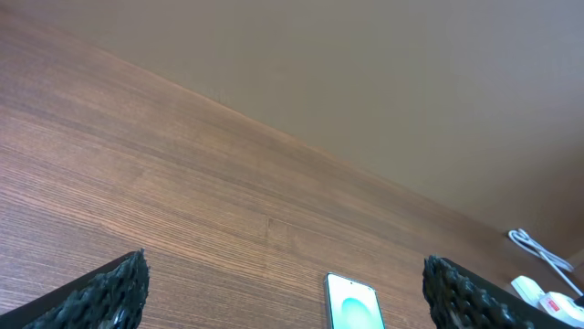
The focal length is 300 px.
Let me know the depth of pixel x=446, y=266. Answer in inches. 3.4 inches
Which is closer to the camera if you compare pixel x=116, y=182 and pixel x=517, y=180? Pixel x=116, y=182
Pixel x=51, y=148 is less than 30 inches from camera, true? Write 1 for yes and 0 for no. 1
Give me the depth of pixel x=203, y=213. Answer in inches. 13.3 inches
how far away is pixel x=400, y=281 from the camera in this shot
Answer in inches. 16.4 inches
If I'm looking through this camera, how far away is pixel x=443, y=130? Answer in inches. 25.3 inches
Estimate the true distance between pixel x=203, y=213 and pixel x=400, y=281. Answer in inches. 11.3 inches
